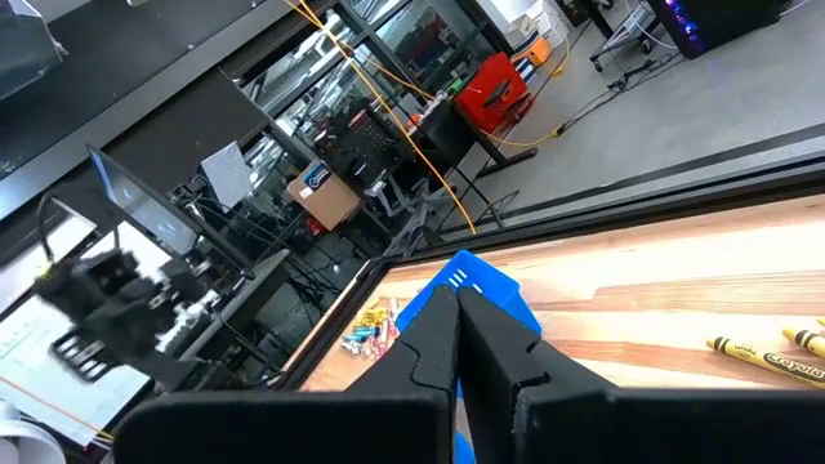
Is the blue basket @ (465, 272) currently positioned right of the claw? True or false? True
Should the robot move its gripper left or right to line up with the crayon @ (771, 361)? Right
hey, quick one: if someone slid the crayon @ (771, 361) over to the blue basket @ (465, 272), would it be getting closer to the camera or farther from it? Farther
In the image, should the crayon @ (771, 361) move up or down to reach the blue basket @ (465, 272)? Up
